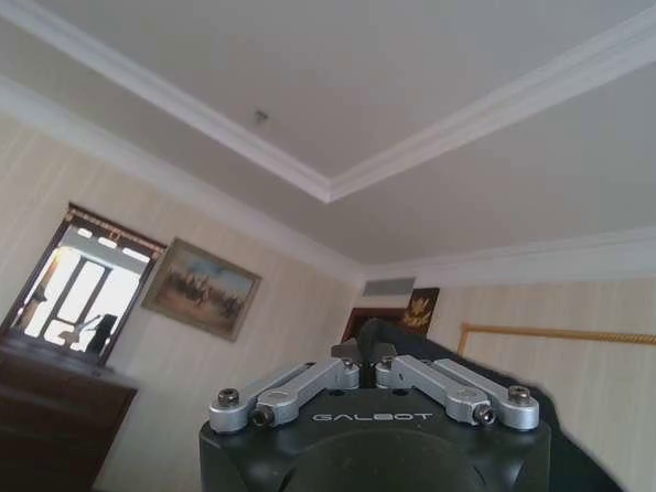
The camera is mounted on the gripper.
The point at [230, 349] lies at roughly 363.4 cm from the camera.
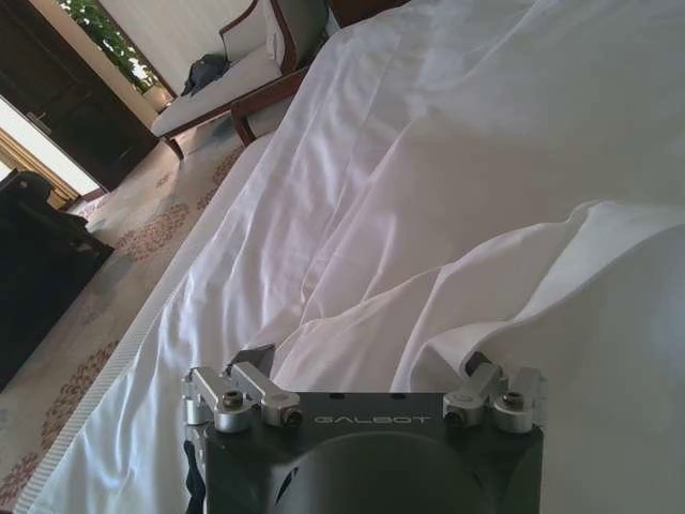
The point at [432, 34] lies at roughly 101.4 cm from the camera.
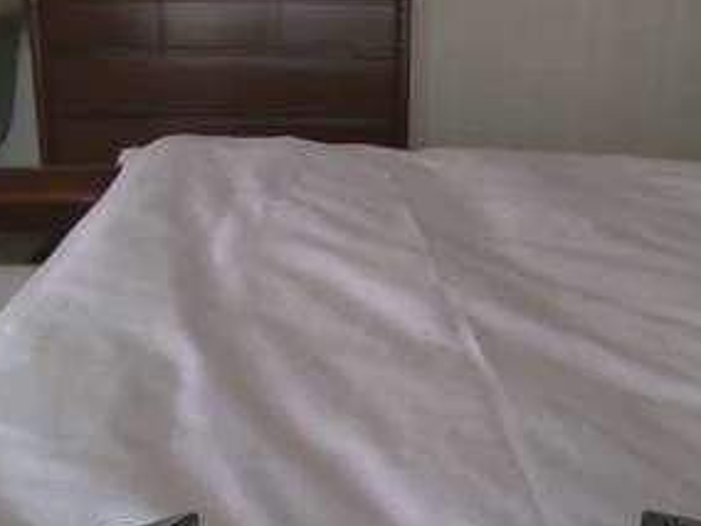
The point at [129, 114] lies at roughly 301.8 cm from the camera.
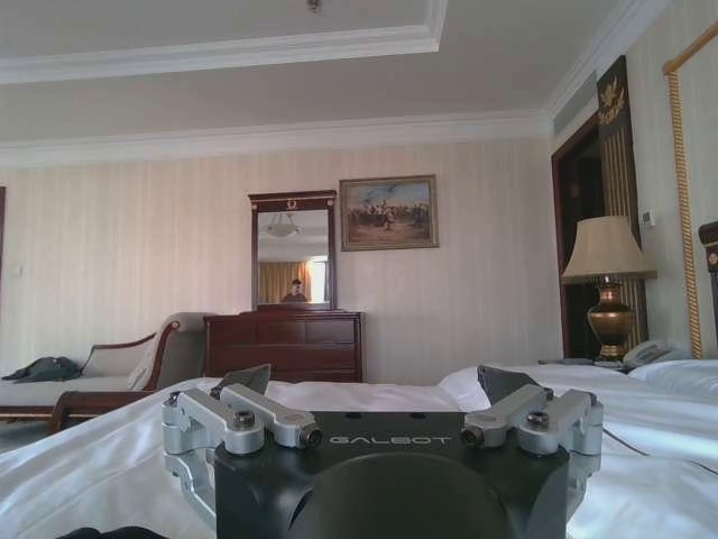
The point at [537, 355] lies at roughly 343.8 cm from the camera.
